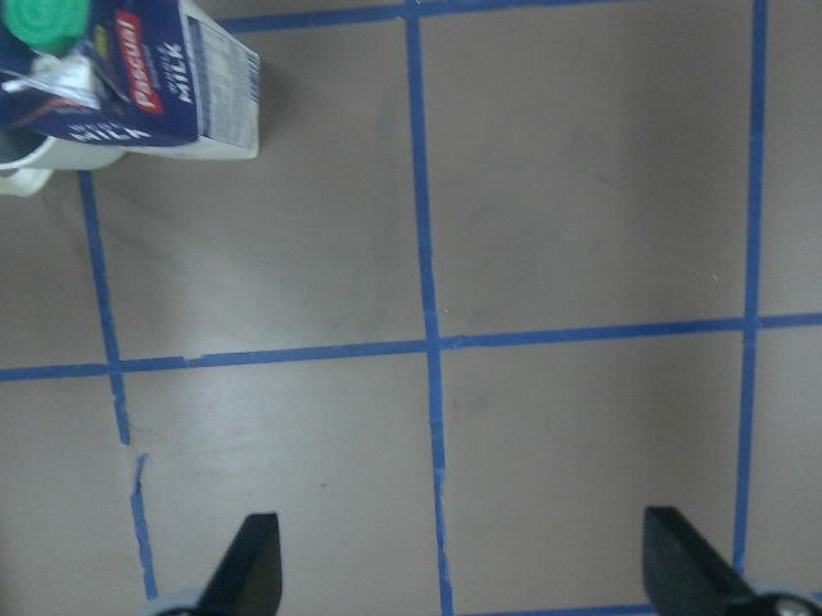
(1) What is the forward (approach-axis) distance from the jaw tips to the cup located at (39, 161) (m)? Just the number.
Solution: 0.20
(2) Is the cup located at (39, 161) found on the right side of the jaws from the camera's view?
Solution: Nope.
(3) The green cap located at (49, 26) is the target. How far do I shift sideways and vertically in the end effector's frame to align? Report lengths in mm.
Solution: 152 to the left, 158 up
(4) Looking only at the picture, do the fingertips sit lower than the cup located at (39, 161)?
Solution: Yep.
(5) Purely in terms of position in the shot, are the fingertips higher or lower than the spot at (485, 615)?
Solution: Higher.
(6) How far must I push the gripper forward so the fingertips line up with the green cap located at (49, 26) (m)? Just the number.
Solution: 0.08
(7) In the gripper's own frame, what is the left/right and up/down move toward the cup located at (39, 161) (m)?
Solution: 0.23 to the left, 0.12 up
